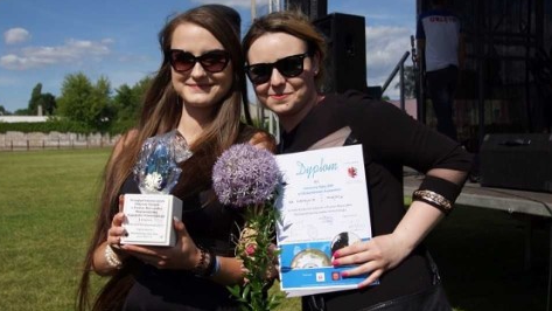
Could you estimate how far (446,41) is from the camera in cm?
648

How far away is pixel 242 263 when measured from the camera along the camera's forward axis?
1.71 metres

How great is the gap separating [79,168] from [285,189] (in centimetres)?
2545

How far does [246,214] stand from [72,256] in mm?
6549

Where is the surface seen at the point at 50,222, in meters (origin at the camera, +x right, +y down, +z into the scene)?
(-3.93, 1.17, 10.13)

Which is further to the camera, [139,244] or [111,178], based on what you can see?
[111,178]

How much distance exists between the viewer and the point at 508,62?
805 cm

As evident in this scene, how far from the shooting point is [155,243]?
4.88 ft

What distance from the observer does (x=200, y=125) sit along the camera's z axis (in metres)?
1.96

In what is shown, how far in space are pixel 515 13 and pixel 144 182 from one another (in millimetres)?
7851

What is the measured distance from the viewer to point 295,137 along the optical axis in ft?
5.50

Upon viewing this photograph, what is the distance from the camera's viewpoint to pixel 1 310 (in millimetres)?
5230

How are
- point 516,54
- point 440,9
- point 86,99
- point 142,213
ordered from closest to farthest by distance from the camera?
point 142,213, point 440,9, point 516,54, point 86,99

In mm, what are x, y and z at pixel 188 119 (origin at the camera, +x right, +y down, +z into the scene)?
(-299, -122, 1990)

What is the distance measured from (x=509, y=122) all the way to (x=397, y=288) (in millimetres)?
7235

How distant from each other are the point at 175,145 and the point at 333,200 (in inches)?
18.9

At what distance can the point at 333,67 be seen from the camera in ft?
17.5

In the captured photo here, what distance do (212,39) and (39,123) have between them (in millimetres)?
72262

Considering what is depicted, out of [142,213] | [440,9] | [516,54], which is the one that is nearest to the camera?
[142,213]

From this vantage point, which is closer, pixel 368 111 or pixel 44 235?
pixel 368 111

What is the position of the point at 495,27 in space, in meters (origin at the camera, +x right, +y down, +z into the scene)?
(2.98, -1.74, 7.95)

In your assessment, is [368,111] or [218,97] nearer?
[368,111]

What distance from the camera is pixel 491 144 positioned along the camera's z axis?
492 centimetres
